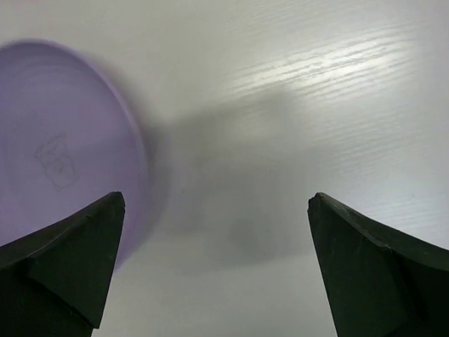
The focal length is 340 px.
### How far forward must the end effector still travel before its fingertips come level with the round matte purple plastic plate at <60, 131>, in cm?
Around 12.1cm.

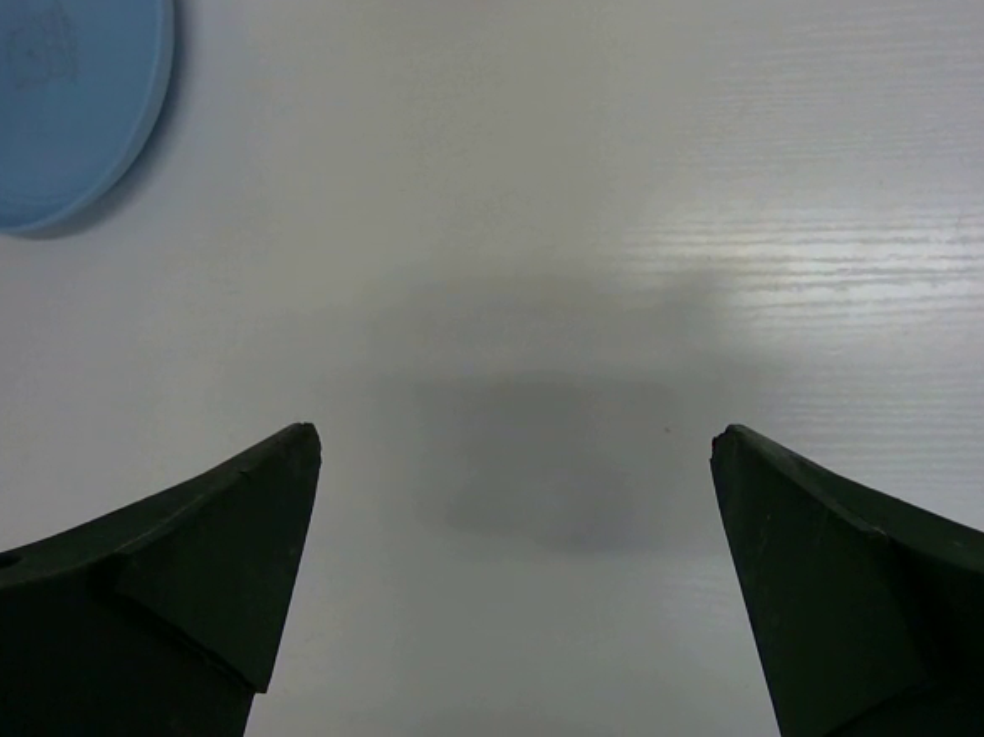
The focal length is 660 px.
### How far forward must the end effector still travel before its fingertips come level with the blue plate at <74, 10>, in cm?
Around 27.1cm.

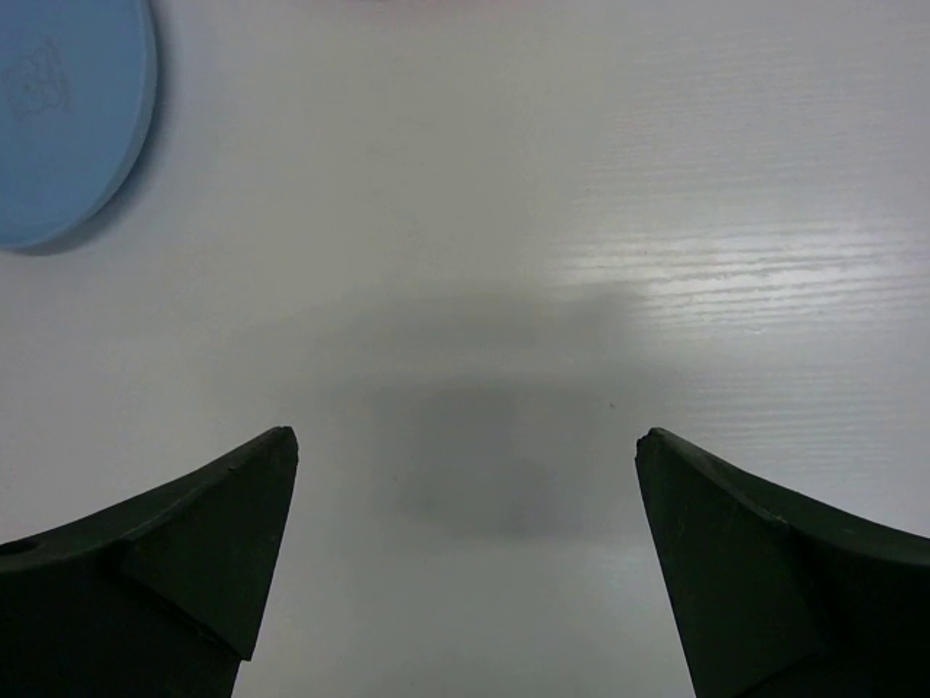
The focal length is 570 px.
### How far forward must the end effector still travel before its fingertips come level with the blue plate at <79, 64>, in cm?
Around 25.7cm.

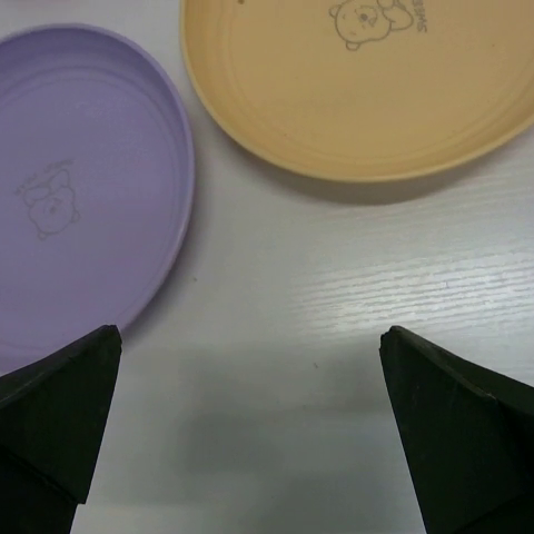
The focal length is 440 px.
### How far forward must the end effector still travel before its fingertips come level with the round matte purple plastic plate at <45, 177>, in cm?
Around 13.5cm.

